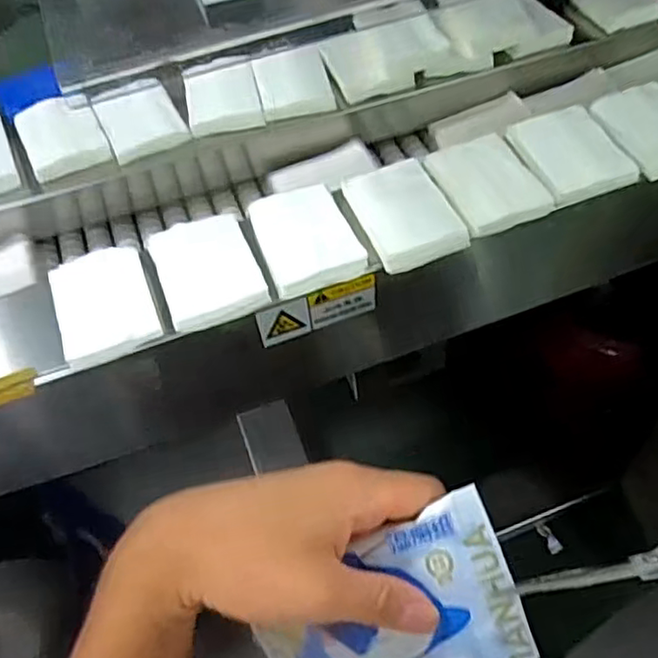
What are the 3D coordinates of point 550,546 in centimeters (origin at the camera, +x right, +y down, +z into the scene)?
(44.5, 43.6, 127.4)

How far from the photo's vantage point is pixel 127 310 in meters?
0.49

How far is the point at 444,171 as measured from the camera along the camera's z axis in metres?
0.55

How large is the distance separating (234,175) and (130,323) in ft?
0.84

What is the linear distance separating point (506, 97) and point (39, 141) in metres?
0.47

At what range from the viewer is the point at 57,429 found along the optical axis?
103.7cm

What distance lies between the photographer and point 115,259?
51.7 cm

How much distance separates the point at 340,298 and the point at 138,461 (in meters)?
0.75

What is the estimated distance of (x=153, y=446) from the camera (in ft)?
3.80

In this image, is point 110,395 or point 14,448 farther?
point 110,395

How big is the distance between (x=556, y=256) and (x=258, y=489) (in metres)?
0.78

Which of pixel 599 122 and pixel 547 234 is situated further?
pixel 547 234

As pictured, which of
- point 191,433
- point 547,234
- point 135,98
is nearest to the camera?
point 135,98

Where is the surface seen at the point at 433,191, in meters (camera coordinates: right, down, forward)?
(0.087, -0.116, 0.533)

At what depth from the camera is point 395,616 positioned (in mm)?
301

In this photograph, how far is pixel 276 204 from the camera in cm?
54.6

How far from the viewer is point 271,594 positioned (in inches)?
10.88

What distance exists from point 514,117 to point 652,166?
16.9 centimetres

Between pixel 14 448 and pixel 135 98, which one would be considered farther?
pixel 14 448

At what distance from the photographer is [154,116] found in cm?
61.7

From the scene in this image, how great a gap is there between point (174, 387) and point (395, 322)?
0.43m

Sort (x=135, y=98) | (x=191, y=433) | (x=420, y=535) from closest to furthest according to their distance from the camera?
(x=420, y=535), (x=135, y=98), (x=191, y=433)

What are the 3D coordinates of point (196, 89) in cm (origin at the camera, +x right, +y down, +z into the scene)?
(-13.3, -24.1, 63.7)
